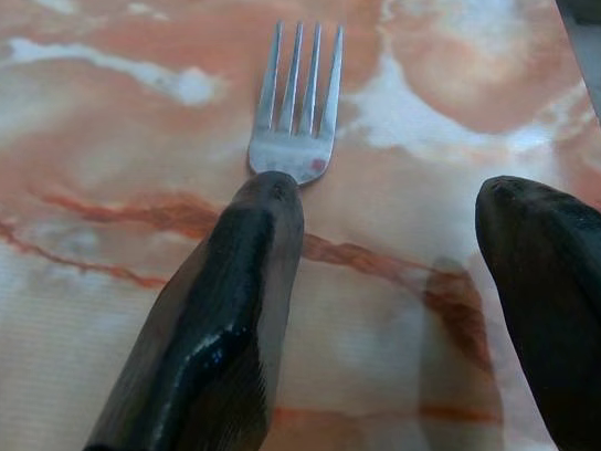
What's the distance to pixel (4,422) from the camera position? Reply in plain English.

Pixel (4,422) appears at a camera distance of 93mm.

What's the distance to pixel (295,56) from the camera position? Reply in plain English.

Pixel (295,56) appears at a camera distance of 143mm.

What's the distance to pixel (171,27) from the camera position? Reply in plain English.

Pixel (171,27) appears at a camera distance of 160mm.

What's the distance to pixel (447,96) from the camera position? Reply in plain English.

Pixel (447,96) appears at a camera distance of 142mm.

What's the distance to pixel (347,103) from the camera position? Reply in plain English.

Pixel (347,103) appears at a camera distance of 139mm.

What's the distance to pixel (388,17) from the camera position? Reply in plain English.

Pixel (388,17) appears at a camera distance of 165mm.

